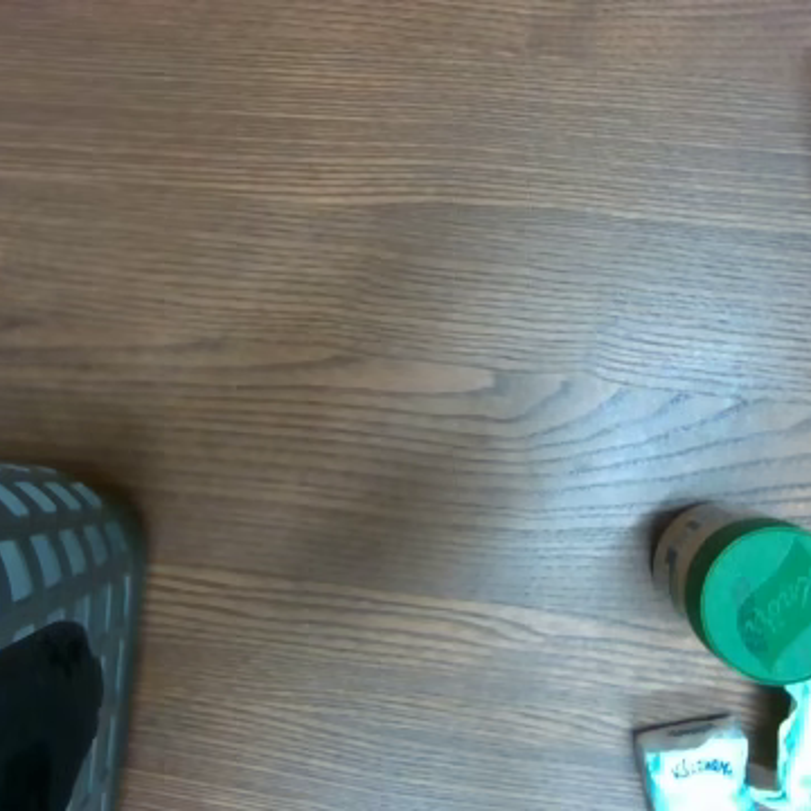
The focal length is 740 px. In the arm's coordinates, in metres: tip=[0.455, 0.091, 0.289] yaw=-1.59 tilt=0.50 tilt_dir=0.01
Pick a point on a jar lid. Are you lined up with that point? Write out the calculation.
Jar lid: at (776, 598)
Spot straight below the gripper: (461, 495)
Offset right in the image: about 0.130 m
Offset up in the image: about -0.033 m
Image right, in the arm's axes = (cos(yaw), sin(yaw)) = (cos(-1.59), sin(-1.59)) = (-0.019, -1.000)
Image up, in the arm's axes = (-sin(yaw), cos(yaw)) = (1.000, -0.019)
Move = offset right * image right + offset up * image up = 0.130 * (-0.019, -1.000) + (-0.033) * (1.000, -0.019) = (-0.035, -0.129) m
Goal = tip + move = (0.455, 0.091) + (-0.035, -0.129) = (0.420, -0.038) m
Distance to move = sqrt((-0.035)^2 + (-0.129)^2) = 0.134 m
Lined up (within 0.02 m)? 0.134 >= 0.02, so no
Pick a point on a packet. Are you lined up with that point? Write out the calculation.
Packet: at (690, 751)
Spot straight below the gripper: (461, 495)
Offset right in the image: about 0.113 m
Offset up in the image: about -0.120 m
Image right, in the arm's axes = (cos(yaw), sin(yaw)) = (cos(-1.59), sin(-1.59)) = (-0.019, -1.000)
Image up, in the arm's axes = (-sin(yaw), cos(yaw)) = (1.000, -0.019)
Move = offset right * image right + offset up * image up = 0.113 * (-0.019, -1.000) + (-0.120) * (1.000, -0.019) = (-0.122, -0.111) m
Goal = tip + move = (0.455, 0.091) + (-0.122, -0.111) = (0.333, -0.020) m
Distance to move = sqrt((-0.122)^2 + (-0.111)^2) = 0.165 m
Lined up (within 0.02 m)? 0.165 >= 0.02, so no
